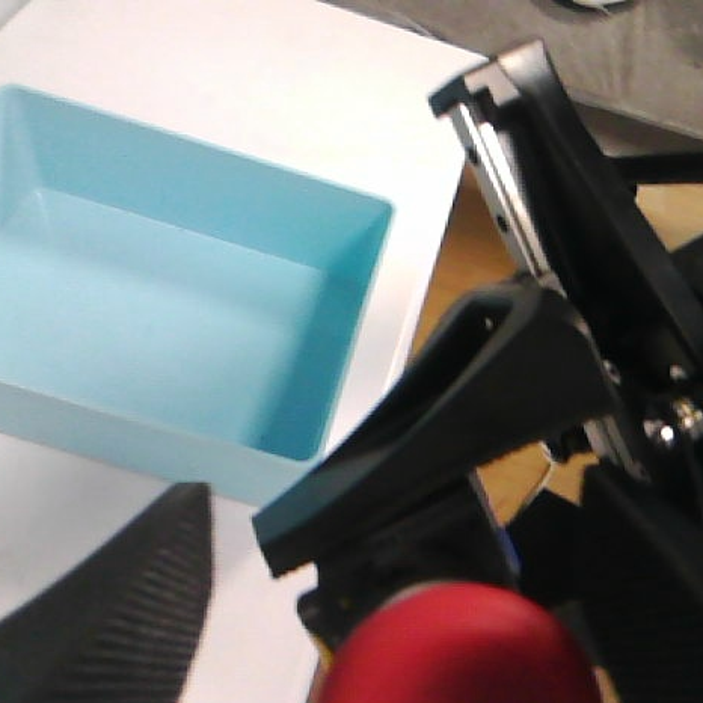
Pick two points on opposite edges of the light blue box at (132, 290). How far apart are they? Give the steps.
True size ~ 25.1 cm
Edge pixels: (85, 454), (177, 137)
Apparent size = sqrt((177 - 85)**2 + (454 - 137)**2) = 330 px
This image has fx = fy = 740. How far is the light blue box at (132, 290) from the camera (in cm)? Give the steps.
Depth = focal length * true size / apparent size = 740 * 25.1 / 330 = 56.3 cm
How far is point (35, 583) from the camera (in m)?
0.474
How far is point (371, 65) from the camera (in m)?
0.831
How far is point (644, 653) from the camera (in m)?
0.097
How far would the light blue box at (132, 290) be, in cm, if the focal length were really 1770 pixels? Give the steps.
Depth = focal length * true size / apparent size = 1770 * 25.1 / 330 = 134.6 cm
